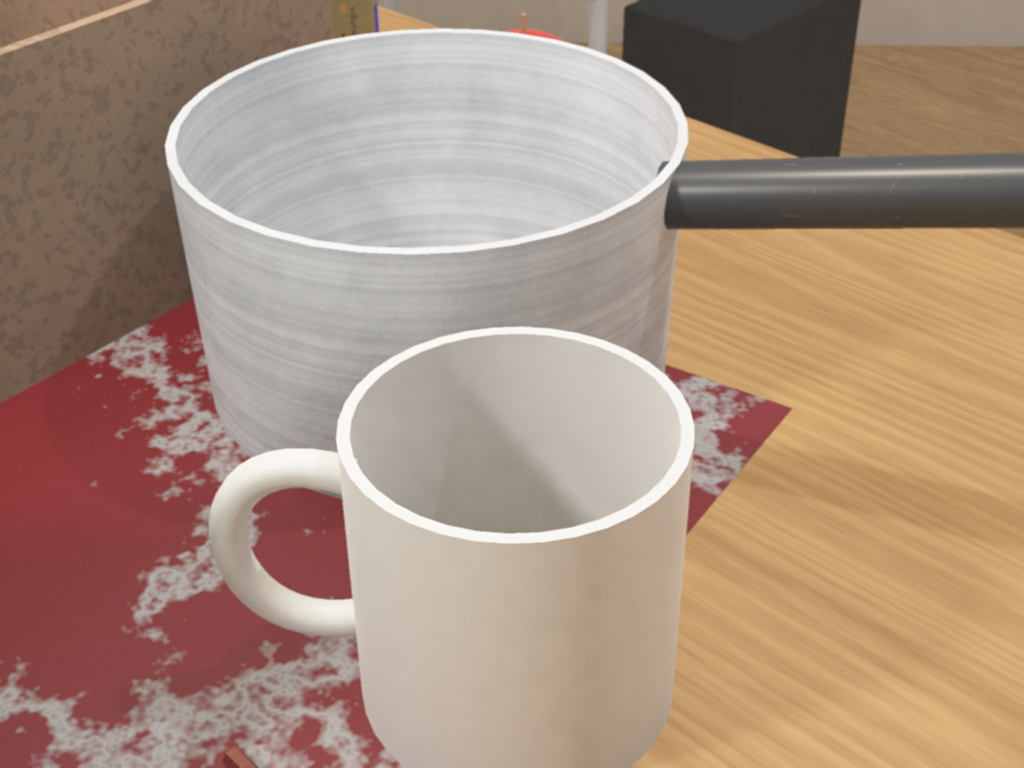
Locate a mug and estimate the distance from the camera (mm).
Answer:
(487, 604), 315 mm

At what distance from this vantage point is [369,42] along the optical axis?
52.5cm

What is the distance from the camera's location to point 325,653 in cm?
39.7

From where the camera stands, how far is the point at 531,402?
0.38 m

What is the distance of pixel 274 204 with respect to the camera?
1.748 feet

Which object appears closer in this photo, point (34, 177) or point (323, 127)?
point (34, 177)

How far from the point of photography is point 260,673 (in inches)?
15.38

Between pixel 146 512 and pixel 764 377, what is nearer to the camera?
pixel 146 512

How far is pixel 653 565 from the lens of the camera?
0.33m

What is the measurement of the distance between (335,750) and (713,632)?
11.3 centimetres

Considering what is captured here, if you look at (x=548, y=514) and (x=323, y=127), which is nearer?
(x=548, y=514)

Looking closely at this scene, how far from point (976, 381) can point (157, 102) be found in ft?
1.02

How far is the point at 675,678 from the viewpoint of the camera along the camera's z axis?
38.8 centimetres

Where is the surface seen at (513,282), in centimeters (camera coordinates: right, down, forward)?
(0.0, -2.9, 40.2)

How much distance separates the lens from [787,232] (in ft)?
1.95

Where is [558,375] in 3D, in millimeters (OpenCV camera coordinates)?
(13, -2, 377)

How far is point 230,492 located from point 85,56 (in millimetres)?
199

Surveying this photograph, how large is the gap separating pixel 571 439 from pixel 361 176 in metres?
0.21
